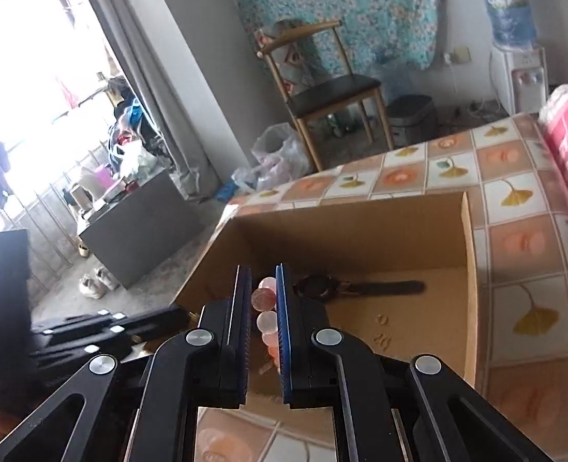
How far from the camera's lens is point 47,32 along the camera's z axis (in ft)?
5.643

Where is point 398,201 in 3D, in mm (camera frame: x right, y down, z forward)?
(119, -28, 315)

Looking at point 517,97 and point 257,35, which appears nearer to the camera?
point 517,97

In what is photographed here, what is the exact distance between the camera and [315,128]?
5.818ft

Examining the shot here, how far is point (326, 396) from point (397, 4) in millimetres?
1856

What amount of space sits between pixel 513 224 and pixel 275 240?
12.63 inches

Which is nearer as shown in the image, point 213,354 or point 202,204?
point 213,354

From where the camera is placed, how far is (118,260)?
1.436m

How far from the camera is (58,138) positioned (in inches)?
79.03

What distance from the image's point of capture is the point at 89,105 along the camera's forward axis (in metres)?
2.214

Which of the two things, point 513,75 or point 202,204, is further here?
point 202,204

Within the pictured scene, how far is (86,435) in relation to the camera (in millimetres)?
46

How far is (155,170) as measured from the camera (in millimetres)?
1492

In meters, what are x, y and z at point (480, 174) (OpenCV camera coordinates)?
(0.315, -0.081, 0.433)

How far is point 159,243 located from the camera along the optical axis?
5.059ft

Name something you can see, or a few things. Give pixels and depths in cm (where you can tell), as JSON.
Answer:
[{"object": "wooden chair", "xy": [327, 91], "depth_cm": 130.3}, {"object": "water dispenser", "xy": [513, 65]}, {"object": "bead bracelet", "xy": [266, 314]}, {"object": "bed", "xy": [518, 189], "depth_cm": 36.4}]

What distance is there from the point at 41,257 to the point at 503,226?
8.825 ft

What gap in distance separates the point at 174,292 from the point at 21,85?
208.7 cm
